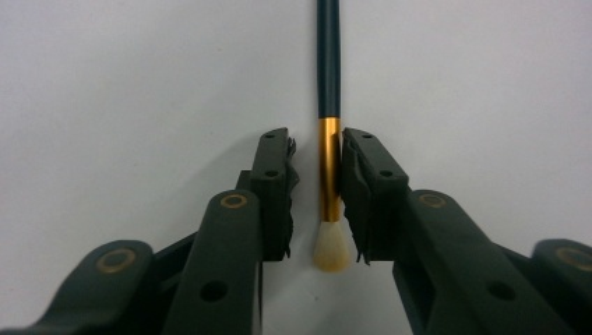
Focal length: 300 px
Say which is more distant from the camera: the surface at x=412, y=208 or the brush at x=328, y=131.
brush at x=328, y=131
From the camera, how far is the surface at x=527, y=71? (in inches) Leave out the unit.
5
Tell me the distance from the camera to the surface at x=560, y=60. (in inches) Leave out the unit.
5
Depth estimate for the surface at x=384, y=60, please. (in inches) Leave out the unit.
4
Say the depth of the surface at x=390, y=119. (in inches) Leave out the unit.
4
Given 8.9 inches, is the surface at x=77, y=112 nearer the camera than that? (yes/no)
Yes.
